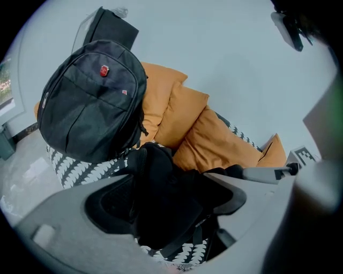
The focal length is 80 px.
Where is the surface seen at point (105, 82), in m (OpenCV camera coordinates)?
(-0.174, -0.144, 0.155)

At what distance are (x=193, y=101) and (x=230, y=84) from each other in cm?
31.4

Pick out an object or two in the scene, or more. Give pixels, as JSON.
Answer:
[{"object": "plain light wall", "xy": [230, 58]}, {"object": "dark flat box", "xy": [114, 30]}]

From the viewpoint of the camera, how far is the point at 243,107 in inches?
16.93

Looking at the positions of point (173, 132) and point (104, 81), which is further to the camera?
point (173, 132)

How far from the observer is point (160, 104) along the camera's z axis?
411 millimetres

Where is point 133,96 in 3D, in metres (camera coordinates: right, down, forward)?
(-0.105, -0.110, 0.199)

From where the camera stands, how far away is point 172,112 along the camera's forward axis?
0.40m

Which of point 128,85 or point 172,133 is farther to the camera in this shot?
point 172,133

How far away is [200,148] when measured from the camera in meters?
0.38

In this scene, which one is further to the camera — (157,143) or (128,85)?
(157,143)

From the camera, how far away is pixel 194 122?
420 mm

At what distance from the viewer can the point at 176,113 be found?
400 mm

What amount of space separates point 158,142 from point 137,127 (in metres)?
0.17

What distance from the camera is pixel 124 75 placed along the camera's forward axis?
0.562ft

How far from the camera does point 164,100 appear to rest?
40.8cm

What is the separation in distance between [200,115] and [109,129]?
40.5cm

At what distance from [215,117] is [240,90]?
306 mm
